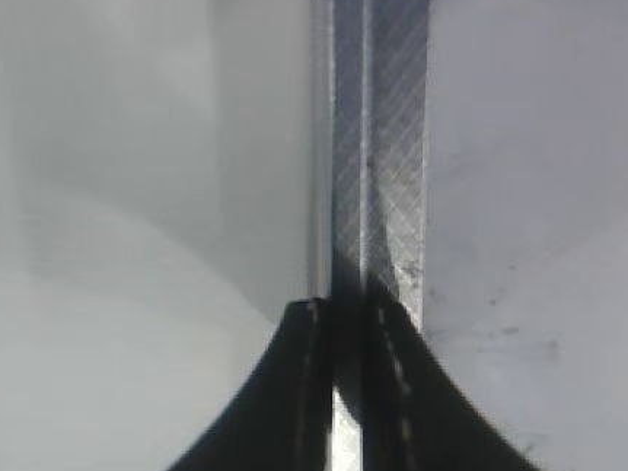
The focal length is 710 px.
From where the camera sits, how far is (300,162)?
0.452 feet

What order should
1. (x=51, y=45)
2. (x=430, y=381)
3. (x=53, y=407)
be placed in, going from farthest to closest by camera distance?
(x=53, y=407) → (x=51, y=45) → (x=430, y=381)

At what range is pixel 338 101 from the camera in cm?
13.1

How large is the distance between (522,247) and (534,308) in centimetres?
1.4

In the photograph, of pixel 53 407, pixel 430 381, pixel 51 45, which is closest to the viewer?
pixel 430 381

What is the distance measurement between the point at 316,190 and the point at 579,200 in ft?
0.175

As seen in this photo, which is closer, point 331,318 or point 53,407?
point 331,318

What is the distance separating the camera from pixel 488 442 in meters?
0.079

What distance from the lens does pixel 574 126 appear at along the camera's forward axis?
0.138 m

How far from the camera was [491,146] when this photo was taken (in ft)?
0.452

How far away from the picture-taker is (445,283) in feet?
0.483

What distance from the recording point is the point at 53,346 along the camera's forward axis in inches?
5.69

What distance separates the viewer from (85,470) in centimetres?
15.7

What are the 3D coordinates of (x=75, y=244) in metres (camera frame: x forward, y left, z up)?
(0.137, 0.045, -0.001)

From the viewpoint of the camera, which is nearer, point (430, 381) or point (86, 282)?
point (430, 381)

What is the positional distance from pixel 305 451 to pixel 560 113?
0.090m

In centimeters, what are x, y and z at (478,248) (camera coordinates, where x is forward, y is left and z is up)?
(14.5, -3.3, -0.3)

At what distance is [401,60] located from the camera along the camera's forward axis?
0.424 feet

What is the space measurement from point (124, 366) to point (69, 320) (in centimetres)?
1.5

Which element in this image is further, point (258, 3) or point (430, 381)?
point (258, 3)

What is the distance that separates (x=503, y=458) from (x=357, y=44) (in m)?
0.078

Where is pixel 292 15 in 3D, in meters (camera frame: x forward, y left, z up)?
(0.127, 0.004, 0.040)

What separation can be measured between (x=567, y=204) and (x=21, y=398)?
0.116m
